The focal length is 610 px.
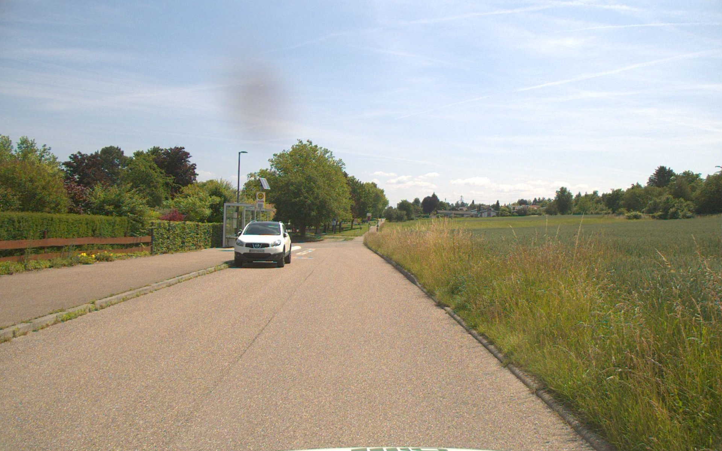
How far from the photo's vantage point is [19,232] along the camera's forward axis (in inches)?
584

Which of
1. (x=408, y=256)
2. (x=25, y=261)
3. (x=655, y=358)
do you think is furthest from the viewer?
(x=408, y=256)

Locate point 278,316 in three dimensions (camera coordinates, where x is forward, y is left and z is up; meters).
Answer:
(10.01, 1.36, -1.42)

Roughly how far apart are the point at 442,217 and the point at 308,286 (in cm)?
381

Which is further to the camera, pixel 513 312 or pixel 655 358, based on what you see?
pixel 513 312

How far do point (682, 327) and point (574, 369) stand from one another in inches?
53.1

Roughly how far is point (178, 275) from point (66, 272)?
270 cm

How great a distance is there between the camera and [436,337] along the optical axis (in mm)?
8177

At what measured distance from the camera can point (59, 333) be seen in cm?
833

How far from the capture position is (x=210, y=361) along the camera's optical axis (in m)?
6.65

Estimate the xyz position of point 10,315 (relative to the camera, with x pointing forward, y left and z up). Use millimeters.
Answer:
(8870, 5075, -1246)

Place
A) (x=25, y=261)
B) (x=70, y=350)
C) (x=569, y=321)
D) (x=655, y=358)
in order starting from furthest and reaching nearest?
(x=25, y=261), (x=70, y=350), (x=569, y=321), (x=655, y=358)

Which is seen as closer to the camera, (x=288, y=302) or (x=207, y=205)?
(x=288, y=302)

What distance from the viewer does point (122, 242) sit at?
21.6m

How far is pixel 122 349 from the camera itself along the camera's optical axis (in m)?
7.28

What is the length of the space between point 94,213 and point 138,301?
40.3 ft

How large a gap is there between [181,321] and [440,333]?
4001 millimetres

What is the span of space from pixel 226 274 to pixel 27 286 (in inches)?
255

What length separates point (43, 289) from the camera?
11768mm

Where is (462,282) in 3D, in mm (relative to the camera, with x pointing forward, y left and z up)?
(11663, -1946, -1050)

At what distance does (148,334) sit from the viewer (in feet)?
27.5

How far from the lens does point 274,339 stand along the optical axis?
8039mm

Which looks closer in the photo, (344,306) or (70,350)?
(70,350)
